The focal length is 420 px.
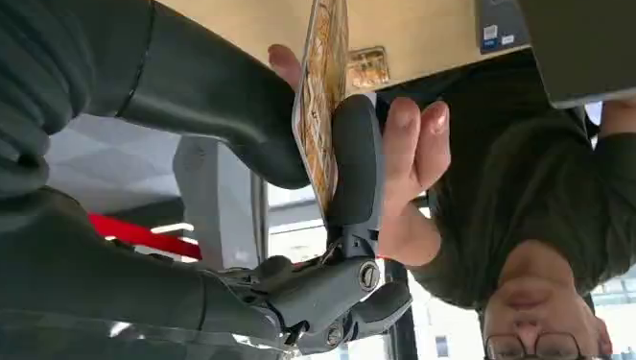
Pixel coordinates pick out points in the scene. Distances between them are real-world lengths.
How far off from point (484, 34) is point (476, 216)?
0.336m

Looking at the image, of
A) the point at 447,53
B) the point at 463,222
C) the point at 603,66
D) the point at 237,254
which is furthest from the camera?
the point at 237,254

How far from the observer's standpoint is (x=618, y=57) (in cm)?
22.4

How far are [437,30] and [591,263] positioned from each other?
0.452 meters

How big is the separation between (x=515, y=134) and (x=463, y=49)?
0.262 m

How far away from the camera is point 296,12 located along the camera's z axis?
1.634ft

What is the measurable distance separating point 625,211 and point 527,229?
153mm

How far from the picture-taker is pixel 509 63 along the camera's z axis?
80.6cm

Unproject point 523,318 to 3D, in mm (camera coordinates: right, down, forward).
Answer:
(291, 196, 567)

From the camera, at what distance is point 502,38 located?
53.3cm

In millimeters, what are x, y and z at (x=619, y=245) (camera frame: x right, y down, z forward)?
(486, 105, 640)

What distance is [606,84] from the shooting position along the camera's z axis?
22.1cm

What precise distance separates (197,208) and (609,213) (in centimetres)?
110.5

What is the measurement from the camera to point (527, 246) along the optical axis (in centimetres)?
67.2

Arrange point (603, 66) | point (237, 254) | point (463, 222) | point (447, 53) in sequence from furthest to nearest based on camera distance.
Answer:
point (237, 254)
point (463, 222)
point (447, 53)
point (603, 66)

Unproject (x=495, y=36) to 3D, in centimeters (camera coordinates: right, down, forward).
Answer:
(23.0, -18.6, 52.7)

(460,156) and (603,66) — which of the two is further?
(460,156)

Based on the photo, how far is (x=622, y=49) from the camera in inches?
8.85

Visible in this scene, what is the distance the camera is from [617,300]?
242.4 cm

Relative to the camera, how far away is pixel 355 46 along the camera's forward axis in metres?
0.563

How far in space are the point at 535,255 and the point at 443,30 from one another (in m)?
0.390

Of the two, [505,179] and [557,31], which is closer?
[557,31]
